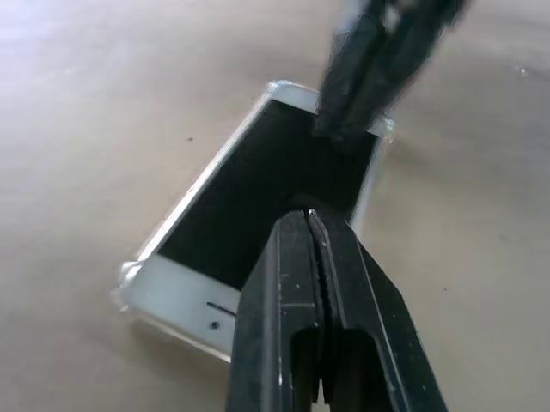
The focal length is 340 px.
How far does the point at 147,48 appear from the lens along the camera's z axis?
17.0cm

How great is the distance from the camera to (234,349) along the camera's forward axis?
0.186 ft

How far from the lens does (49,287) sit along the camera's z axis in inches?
3.81

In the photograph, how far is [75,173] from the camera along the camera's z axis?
12.1cm

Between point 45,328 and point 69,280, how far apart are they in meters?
0.014

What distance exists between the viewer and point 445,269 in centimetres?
11.2

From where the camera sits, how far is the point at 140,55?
16.6 cm

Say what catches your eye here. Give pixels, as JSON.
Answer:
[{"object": "clear plastic phone case", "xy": [123, 277]}]

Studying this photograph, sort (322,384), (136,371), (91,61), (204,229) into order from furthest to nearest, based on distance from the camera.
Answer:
(91,61), (204,229), (136,371), (322,384)

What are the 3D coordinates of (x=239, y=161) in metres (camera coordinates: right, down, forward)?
(-0.014, -0.017, 0.130)

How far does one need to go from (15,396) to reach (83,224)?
50 millimetres

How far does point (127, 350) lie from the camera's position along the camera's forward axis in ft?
0.293

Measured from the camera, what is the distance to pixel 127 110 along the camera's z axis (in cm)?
14.3

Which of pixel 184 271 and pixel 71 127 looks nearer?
pixel 184 271

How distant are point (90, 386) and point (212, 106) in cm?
11.4

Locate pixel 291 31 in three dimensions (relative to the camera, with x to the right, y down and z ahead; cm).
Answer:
(1.0, -10.6, 20.2)

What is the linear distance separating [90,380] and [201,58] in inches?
5.80
